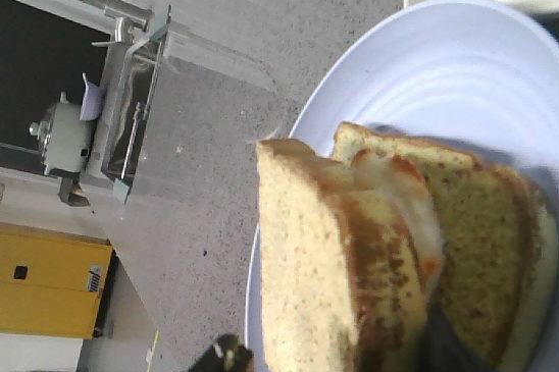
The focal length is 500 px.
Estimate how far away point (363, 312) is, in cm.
10.4
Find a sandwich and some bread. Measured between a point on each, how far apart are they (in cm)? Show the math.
Sandwich: pixel (363, 248), depth: about 10.6 cm
Bread: pixel (345, 304), depth: about 10.7 cm
Offset in the image plane: about 1.3 cm
Depth offset = 10.7 - 10.6 = 0.1 cm
Total distance = sqrt(offset in the image plane^2 + depth offset^2) = sqrt(1.3^2 + 0.1^2) = 1.3 cm
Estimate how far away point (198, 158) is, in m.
0.521
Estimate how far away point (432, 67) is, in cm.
22.5
